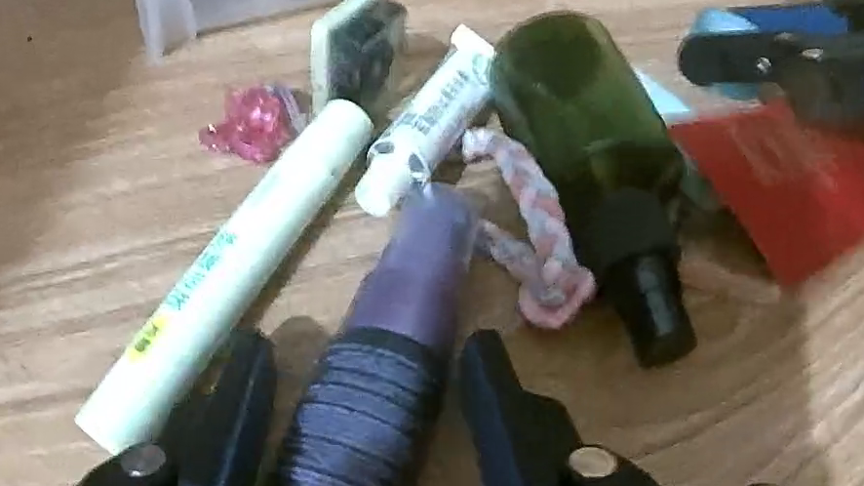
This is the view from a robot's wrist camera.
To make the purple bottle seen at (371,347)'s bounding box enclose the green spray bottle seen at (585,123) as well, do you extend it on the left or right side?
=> right
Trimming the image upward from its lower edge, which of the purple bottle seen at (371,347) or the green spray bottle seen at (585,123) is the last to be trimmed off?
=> the green spray bottle
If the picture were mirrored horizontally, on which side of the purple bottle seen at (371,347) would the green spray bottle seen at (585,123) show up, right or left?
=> left
